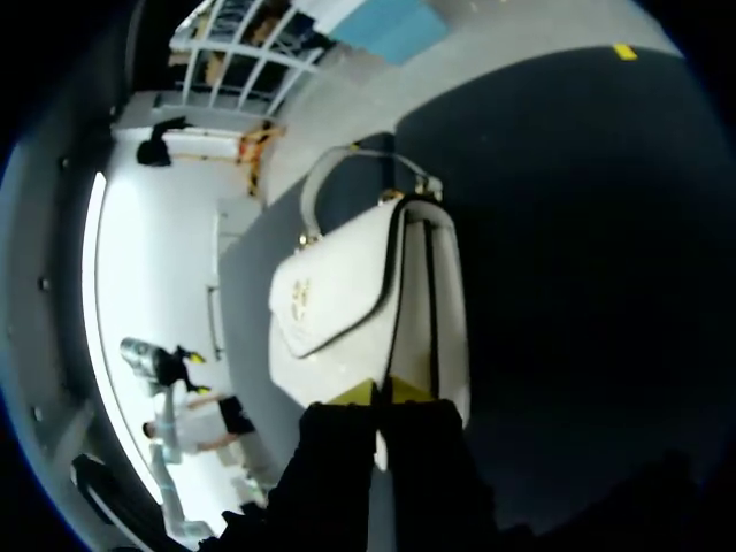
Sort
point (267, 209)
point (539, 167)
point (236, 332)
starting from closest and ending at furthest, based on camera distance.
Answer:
point (539, 167) < point (267, 209) < point (236, 332)

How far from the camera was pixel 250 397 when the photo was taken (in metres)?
0.674

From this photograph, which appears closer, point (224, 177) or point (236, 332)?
point (236, 332)

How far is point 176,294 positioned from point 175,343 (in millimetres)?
554

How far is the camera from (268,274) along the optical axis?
41.5cm

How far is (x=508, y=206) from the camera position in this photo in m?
0.124

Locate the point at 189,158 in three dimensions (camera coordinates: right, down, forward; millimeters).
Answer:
(-2332, -1567, 2004)

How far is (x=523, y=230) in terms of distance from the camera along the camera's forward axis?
11.9 centimetres

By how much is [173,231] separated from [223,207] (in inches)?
27.60

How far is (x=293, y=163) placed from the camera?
6.920ft

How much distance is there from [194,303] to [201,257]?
1.759 feet

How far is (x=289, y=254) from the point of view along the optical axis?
0.342 metres

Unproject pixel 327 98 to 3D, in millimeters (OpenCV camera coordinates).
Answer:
(-470, -1693, 1693)

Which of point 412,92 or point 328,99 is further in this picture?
point 328,99

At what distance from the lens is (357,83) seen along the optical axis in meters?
1.387

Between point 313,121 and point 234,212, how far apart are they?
145.1cm

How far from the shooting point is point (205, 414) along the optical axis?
6.979ft

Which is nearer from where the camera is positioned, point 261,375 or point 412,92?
point 261,375

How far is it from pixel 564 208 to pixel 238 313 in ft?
2.561

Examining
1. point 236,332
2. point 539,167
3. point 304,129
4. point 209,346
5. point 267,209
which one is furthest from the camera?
point 209,346

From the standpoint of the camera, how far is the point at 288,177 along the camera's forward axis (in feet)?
7.227

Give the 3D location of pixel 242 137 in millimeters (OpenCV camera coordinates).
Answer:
(-1849, -2001, 2465)

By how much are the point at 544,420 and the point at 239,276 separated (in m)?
0.727
